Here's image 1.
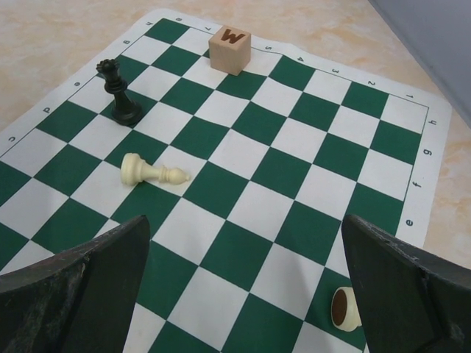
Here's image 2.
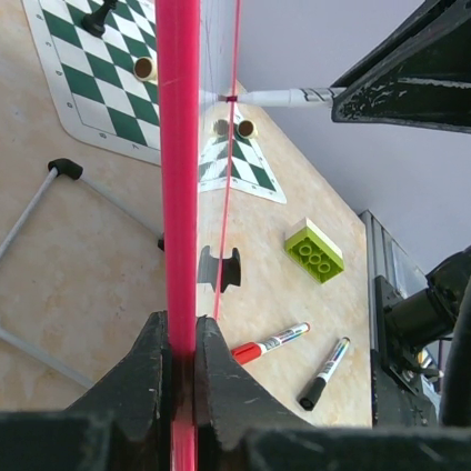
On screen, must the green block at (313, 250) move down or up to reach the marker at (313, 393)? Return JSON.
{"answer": "down"}
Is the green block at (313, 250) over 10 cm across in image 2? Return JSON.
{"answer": false}
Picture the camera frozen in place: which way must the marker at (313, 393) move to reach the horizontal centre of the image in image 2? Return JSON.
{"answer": "left"}
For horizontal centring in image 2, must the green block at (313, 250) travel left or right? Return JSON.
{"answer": "left"}
